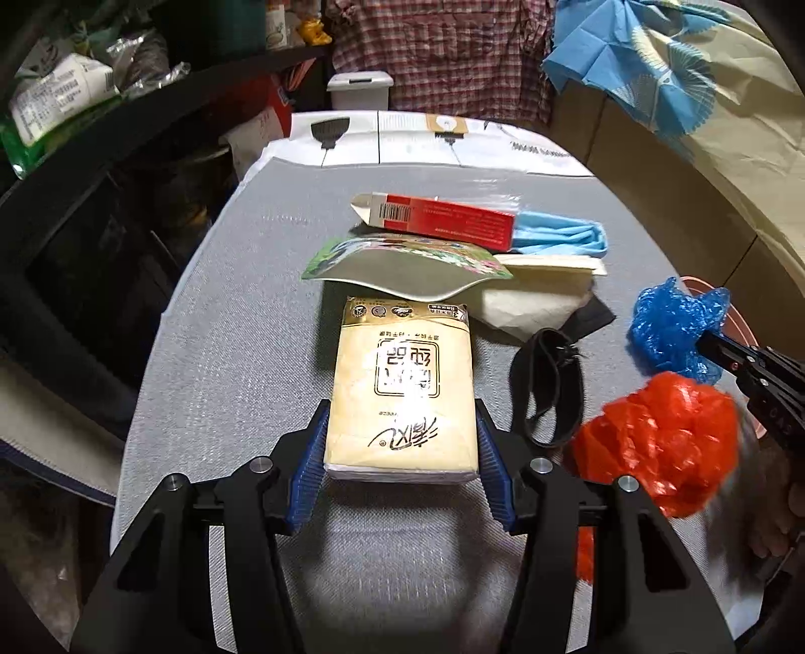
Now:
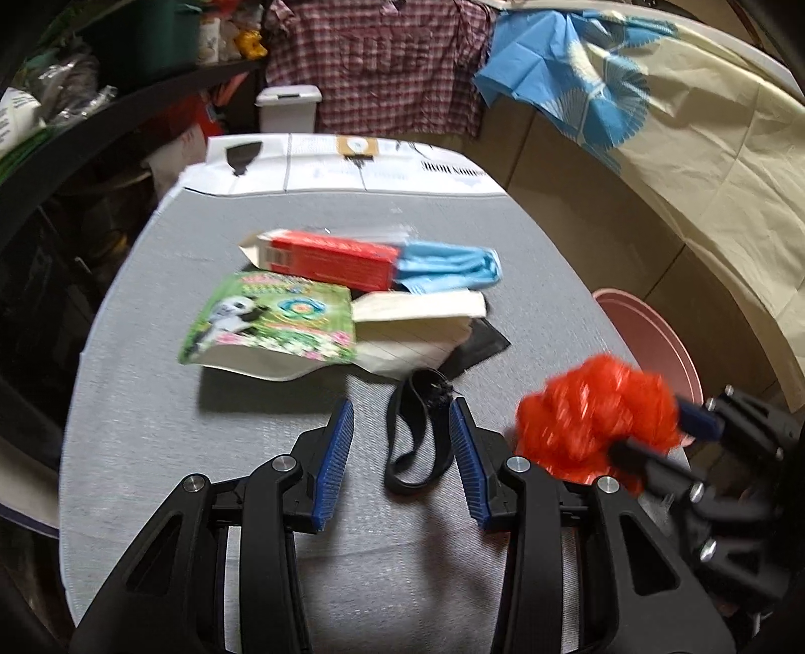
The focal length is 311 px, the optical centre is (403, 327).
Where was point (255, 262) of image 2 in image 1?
[367, 219]
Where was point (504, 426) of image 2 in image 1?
[615, 395]
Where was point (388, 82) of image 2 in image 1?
[457, 68]
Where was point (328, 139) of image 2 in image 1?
[417, 116]
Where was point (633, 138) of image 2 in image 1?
[704, 126]
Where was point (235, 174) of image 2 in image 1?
[324, 148]
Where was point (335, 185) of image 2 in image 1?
[429, 160]
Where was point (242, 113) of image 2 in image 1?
[311, 100]
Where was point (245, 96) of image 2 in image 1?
[314, 83]
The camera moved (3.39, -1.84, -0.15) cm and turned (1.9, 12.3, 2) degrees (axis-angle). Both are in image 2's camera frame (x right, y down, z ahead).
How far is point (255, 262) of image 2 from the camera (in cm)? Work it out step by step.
Match in image 1: (367, 219)
Lens distortion: too large to triangulate
Estimated depth ≈ 21.3 cm
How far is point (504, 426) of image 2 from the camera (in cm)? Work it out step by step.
Match in image 1: (615, 395)
Lens distortion: too large to triangulate
Estimated depth ≈ 18.2 cm
